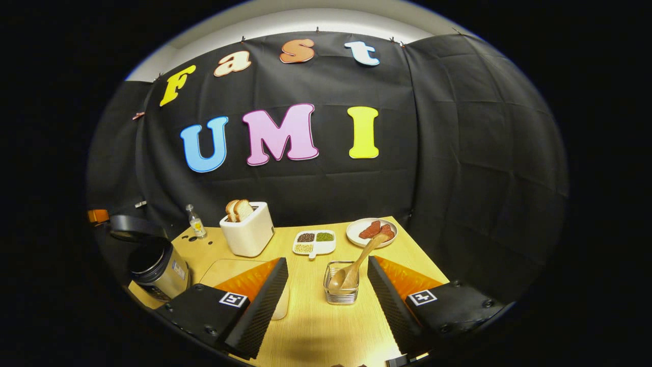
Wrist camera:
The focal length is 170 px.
<question>How far is the white toaster seen at (246,234) from me, looking through this camera in metres? Digits only.</question>
<answer>0.472</answer>
<question>Does the camera see the small bottle seen at (195,224) at a greater distance than the wooden spoon seen at (356,262)?</question>
<answer>yes</answer>
<question>From the viewpoint of this shot, is the spot at (419,214) under 0.4 m away?</question>
<answer>no</answer>
<question>Please report the distance between the lens and the spot at (371,200). Use metres. Digits only.</question>
<answer>0.888</answer>
<question>the spot at (449,126) or the spot at (385,235) nearer to camera</question>
<answer>spot at (385,235)</answer>
